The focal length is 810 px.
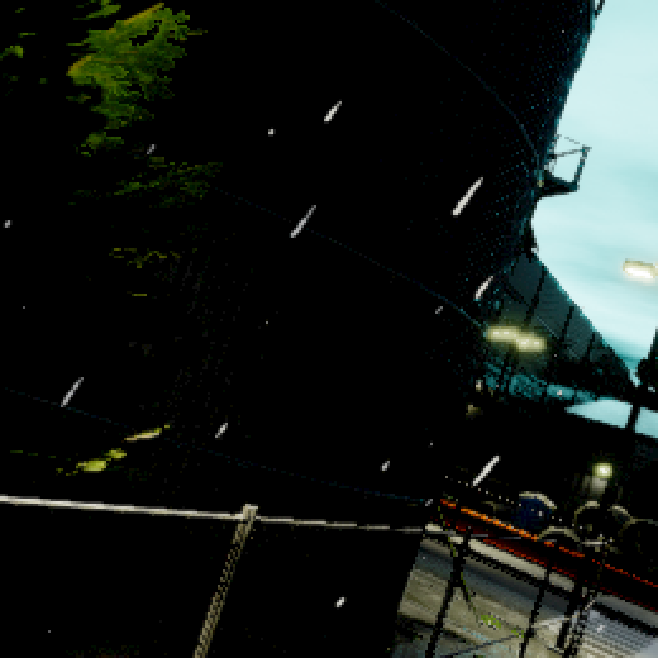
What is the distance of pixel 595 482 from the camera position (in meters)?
47.4

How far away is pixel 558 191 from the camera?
22244 millimetres

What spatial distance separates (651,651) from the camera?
2834 centimetres

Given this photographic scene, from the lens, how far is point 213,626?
5703mm

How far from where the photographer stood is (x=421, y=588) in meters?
23.3

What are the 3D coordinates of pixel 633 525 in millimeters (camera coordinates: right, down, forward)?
(13260, 8874, 40477)

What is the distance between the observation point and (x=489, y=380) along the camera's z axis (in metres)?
46.2

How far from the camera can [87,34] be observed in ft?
15.9

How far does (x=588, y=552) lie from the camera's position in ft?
72.0

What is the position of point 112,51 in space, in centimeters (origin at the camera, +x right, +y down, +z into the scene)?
(-147, -186, 520)

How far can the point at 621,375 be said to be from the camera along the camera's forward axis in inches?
3002
